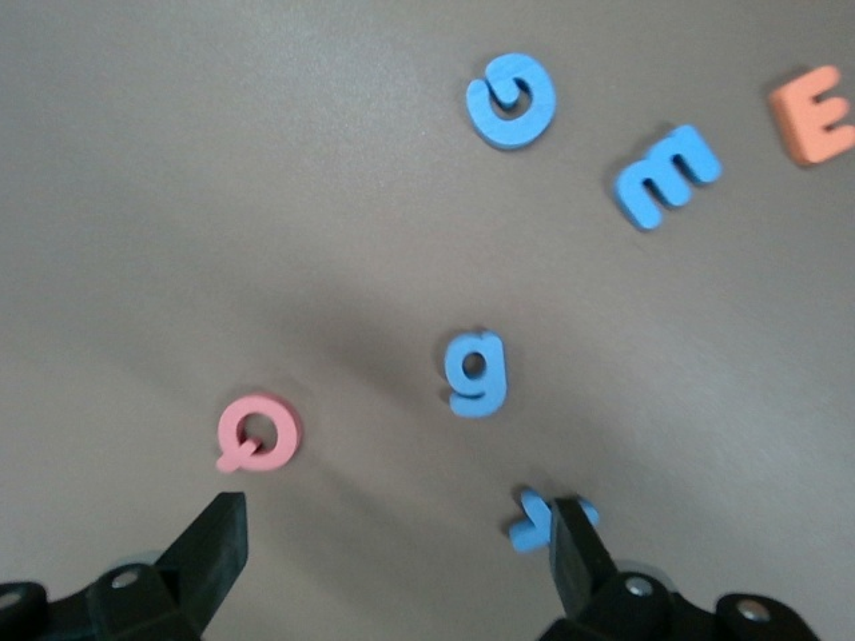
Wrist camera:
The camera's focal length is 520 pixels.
What up/down adjustment of the end effector, in its own frame, centers it on the orange letter @ [806, 116], in cm? Answer in JSON. Use signs: + is up.
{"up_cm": 13.8}

Relative move from jaws to the blue letter @ [684, 152], in cm? Answer in JSON. Use signs: + is right and up and forward.
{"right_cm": 10.6, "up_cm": 12.5, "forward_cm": 4.1}

What is the distance between the camera and the orange letter @ [806, 116], in cm? Answer in JSON.
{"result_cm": 19.2}

